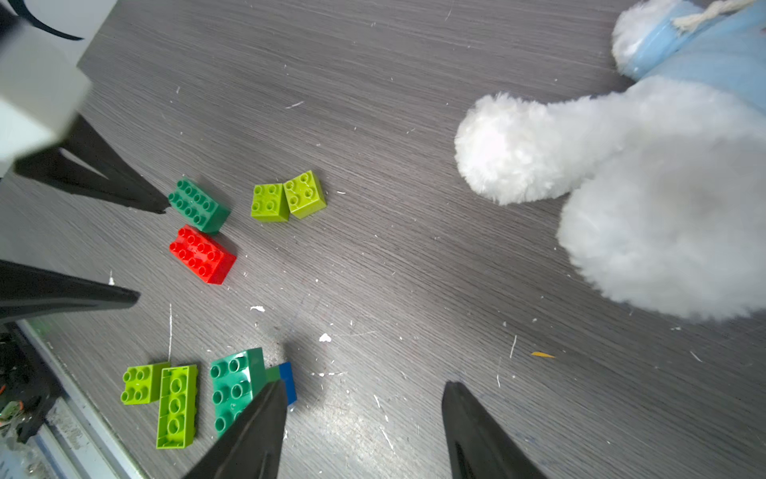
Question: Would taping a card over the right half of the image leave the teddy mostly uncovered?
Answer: no

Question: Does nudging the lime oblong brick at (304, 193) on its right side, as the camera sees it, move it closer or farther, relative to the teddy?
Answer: farther

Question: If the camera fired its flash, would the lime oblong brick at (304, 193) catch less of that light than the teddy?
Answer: yes

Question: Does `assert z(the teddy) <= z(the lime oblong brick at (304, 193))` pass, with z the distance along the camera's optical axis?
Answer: yes

